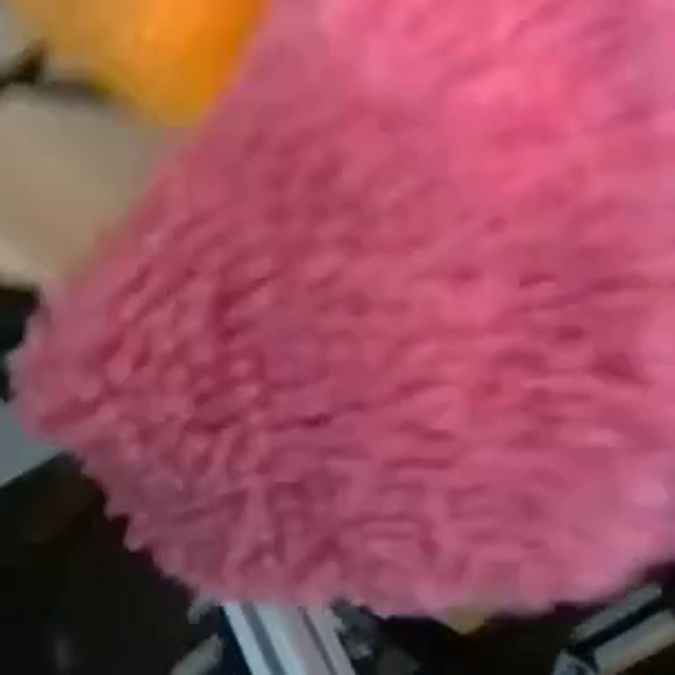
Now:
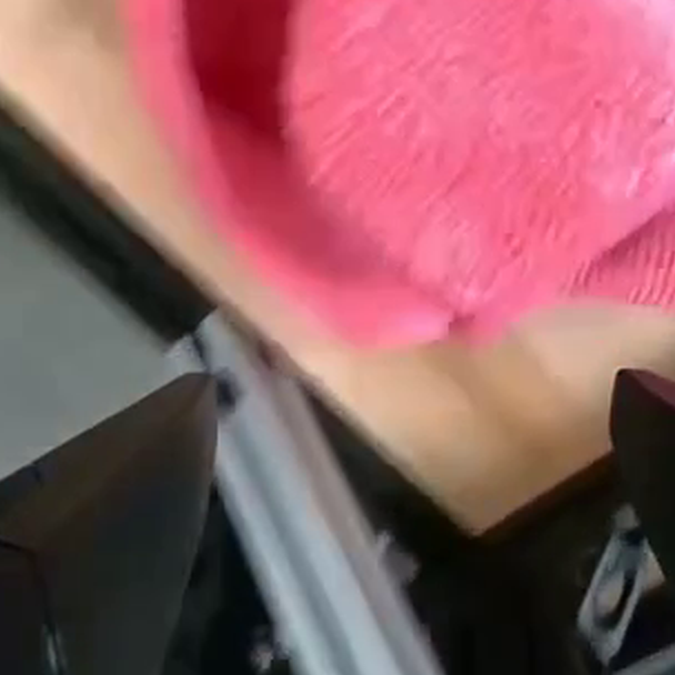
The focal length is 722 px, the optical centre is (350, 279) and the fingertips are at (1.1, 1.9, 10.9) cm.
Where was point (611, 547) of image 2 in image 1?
[561, 660]
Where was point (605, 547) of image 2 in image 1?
[556, 660]
